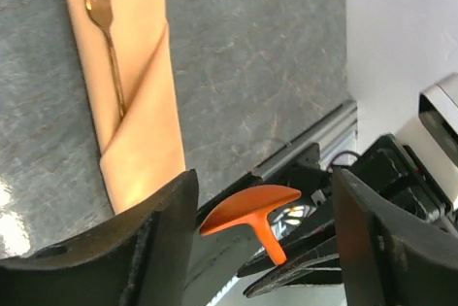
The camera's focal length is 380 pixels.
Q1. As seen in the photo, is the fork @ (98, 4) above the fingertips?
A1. Yep.

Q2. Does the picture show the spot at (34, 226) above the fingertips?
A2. Nope.

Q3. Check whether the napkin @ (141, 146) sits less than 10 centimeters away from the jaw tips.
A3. Nope.

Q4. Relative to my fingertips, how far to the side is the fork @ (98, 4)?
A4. Left by 0.135 meters.

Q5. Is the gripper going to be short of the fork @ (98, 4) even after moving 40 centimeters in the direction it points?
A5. Nope.

